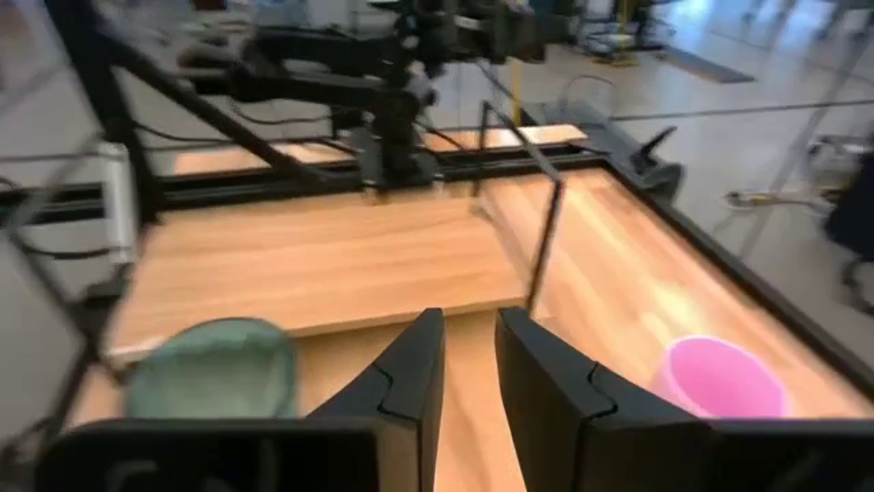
Which sideways direction is toward the lilac mug at pixel (724, 376) for the gripper, left or right?
right
In this image, should the gripper shift left or right to narrow the gap between itself and the teal cup at pixel (212, 369)?
left
